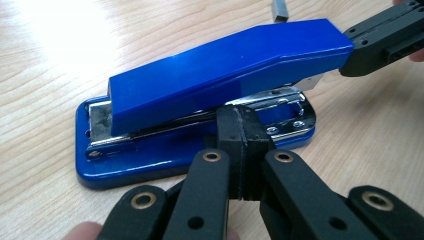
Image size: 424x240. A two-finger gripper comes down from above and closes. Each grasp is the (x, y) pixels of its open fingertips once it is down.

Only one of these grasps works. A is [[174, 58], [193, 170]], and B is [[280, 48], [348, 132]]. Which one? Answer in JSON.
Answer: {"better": "A", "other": "off_balance"}

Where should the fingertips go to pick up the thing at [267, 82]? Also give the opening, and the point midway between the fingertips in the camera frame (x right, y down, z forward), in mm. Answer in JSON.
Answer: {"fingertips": [[150, 57], [259, 149]], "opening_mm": 77, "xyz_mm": [-6, -11, 108]}

